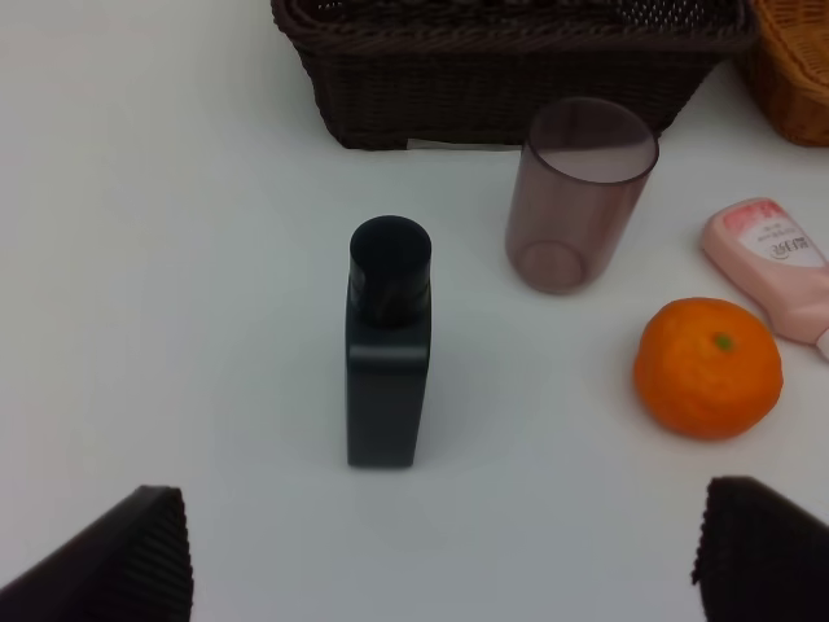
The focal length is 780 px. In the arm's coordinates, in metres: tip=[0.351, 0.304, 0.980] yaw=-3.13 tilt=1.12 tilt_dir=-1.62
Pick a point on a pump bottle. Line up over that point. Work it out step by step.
Pump bottle: at (389, 350)
Spot straight below the gripper: below the picture
Offset right in the picture ~ -0.001 m
Offset up in the picture ~ 0.126 m
Picture right, in the arm's axes = (cos(yaw), sin(yaw)) = (cos(-3.13), sin(-3.13)) = (-1.000, -0.012)
Picture up, in the arm's axes = (-sin(yaw), cos(yaw)) = (0.012, -1.000)
Move = offset right * picture right + offset up * picture up = -0.001 * (-1.000, -0.012) + 0.126 * (0.012, -1.000) = (0.003, -0.126) m
New position = tip + move = (0.351, 0.304) + (0.003, -0.126) = (0.354, 0.178) m
Distance to move = sqrt(0.003**2 + (-0.126)**2) = 0.126 m
Lined up before the move (within 0.02 m)? 0.126 >= 0.02, so no
